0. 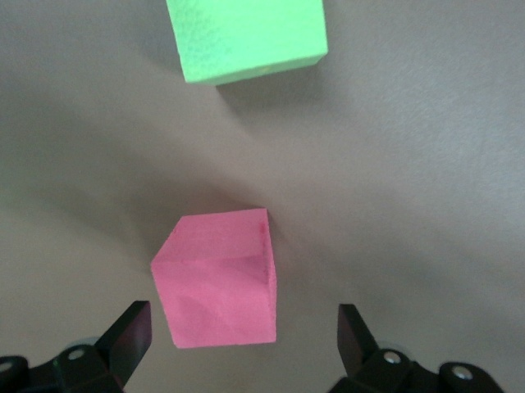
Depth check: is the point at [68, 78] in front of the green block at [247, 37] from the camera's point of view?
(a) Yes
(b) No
(b)
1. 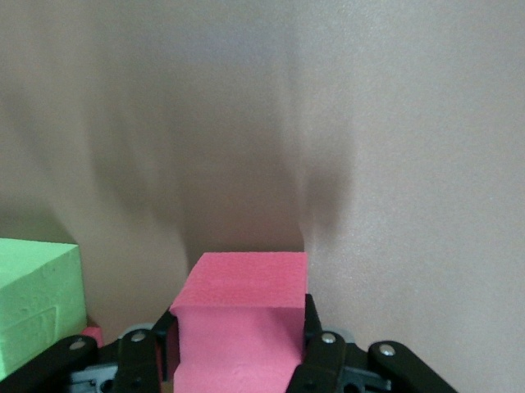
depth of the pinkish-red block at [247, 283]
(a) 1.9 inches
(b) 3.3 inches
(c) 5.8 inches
(c)
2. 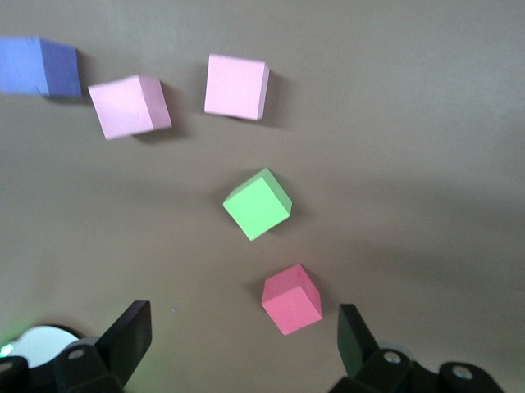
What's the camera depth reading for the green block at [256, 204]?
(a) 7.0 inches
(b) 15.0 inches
(b)
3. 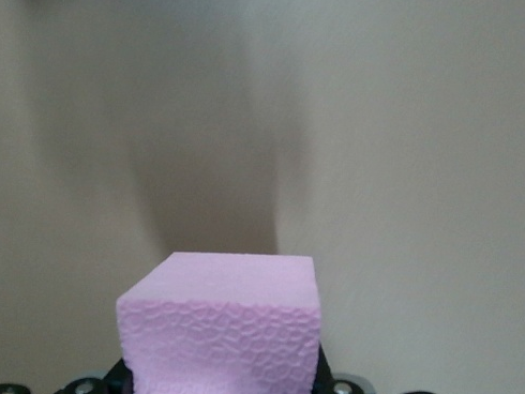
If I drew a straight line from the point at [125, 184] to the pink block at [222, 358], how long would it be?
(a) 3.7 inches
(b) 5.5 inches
(b)
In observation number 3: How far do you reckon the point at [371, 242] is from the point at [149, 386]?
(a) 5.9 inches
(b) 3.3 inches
(a)
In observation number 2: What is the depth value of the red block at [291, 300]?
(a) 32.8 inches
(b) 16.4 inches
(b)
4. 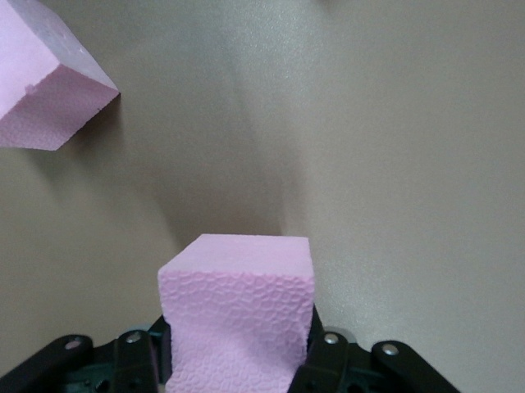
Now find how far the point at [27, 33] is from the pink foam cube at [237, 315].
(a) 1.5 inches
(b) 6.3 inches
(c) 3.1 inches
(b)
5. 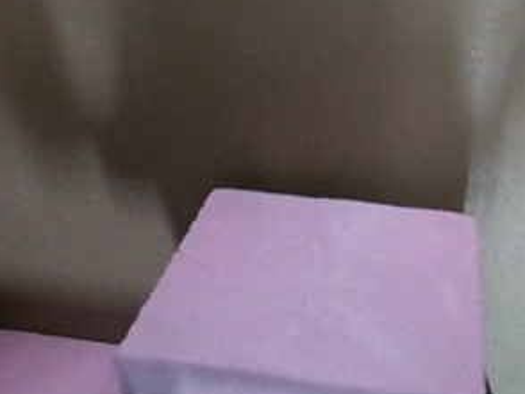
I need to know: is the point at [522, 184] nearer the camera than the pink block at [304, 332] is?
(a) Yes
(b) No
(b)
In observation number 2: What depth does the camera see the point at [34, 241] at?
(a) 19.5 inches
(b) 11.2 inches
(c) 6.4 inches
(a)
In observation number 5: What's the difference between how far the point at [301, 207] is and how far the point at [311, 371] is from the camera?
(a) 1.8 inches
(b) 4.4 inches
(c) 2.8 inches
(a)
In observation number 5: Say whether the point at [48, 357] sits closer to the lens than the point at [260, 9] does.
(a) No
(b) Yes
(a)
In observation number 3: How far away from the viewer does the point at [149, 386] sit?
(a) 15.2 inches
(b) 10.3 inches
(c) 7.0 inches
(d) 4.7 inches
(d)
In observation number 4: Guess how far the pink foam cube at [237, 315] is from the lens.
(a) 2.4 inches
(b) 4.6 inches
(b)
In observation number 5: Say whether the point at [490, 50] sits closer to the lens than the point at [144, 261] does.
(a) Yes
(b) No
(a)
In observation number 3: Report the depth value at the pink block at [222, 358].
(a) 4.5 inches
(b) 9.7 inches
(a)
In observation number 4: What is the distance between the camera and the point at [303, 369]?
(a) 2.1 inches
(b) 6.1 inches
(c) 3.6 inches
(c)
